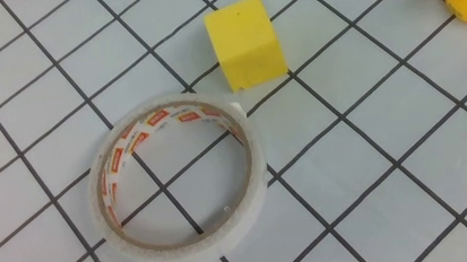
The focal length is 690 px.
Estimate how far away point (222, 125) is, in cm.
38.1
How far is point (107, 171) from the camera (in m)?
0.364
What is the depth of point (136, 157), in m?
0.380
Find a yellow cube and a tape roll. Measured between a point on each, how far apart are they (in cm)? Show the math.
Yellow cube: at (242, 34), depth ≈ 37.2 cm
Tape roll: at (191, 111), depth ≈ 37.9 cm
Difference in the image plane ≈ 5.1 cm
Depth difference = 37.9 − 37.2 = 0.7 cm
Total distance = √(difference in the image plane² + depth difference²) = √(5.1² + 0.7²) = 5.1 cm
